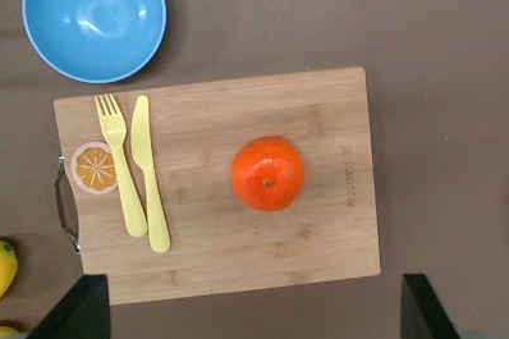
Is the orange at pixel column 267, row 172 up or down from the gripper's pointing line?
down

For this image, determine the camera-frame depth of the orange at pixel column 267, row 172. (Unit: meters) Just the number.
0.48

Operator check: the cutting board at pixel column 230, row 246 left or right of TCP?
left

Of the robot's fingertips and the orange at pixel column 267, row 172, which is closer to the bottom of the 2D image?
the robot's fingertips

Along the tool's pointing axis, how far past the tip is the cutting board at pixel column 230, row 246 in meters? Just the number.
0.37

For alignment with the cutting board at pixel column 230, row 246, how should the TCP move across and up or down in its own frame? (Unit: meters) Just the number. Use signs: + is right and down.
-0.05, 0.13

